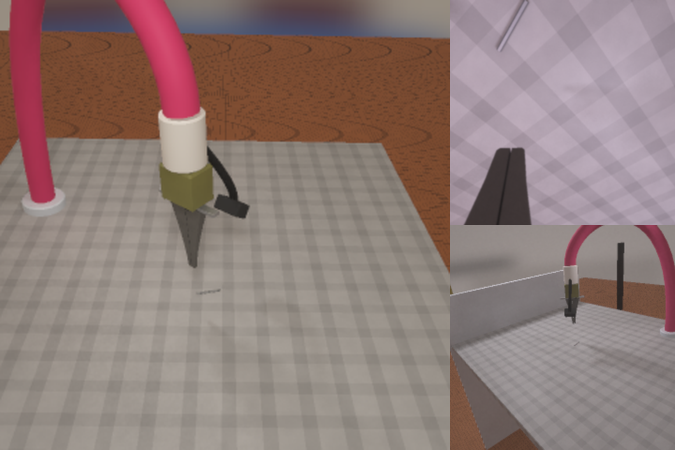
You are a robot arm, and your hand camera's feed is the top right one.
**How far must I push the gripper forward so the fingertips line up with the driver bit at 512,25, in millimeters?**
Estimated 88 mm.

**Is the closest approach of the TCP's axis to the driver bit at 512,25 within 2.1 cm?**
no

